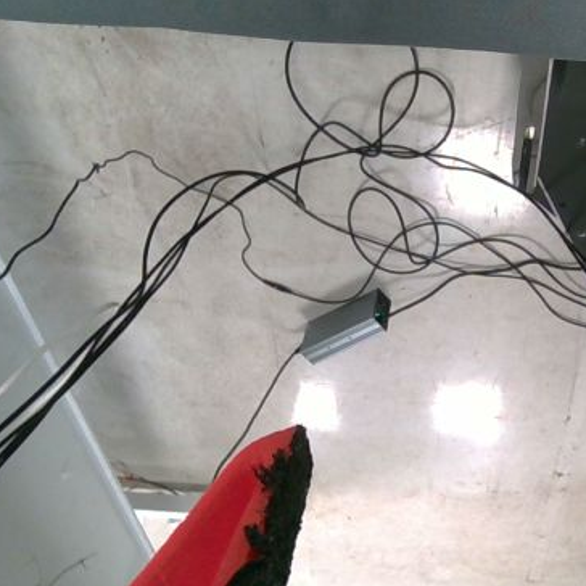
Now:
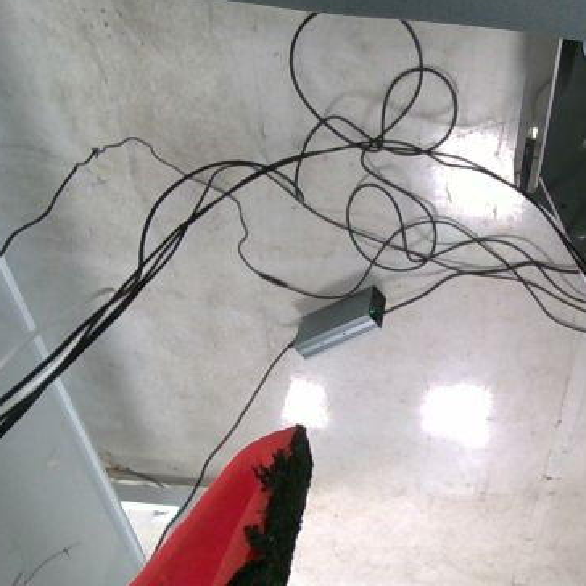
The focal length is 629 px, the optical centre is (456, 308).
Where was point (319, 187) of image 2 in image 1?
[320, 193]
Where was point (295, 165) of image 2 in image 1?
[295, 172]
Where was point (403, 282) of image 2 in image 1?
[406, 284]
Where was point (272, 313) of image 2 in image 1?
[278, 319]
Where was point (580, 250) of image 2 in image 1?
[580, 248]
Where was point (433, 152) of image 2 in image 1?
[432, 154]
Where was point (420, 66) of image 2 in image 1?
[416, 69]
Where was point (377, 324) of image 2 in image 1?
[382, 327]
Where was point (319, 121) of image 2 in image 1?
[317, 128]
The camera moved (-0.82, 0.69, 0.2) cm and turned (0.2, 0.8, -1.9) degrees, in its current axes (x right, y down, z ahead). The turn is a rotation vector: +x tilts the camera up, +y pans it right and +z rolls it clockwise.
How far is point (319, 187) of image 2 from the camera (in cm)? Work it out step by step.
Same point in image 1: (320, 193)
Lens distortion: small
With the camera's turn undone = (320, 193) rotated by (-0.2, -0.8, 1.9) degrees = (315, 190)
Disparity in x = 315 - 319 = -4 px, too small to triangulate
Depth by eye ≈ 123.4 cm
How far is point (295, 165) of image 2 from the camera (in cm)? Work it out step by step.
Same point in image 1: (295, 172)
Lens distortion: small
With the camera's turn undone = (295, 172) rotated by (-0.2, -0.8, 1.9) degrees = (290, 168)
Disparity in x = 290 - 295 = -5 px, too small to triangulate
Depth by eye ≈ 120.4 cm
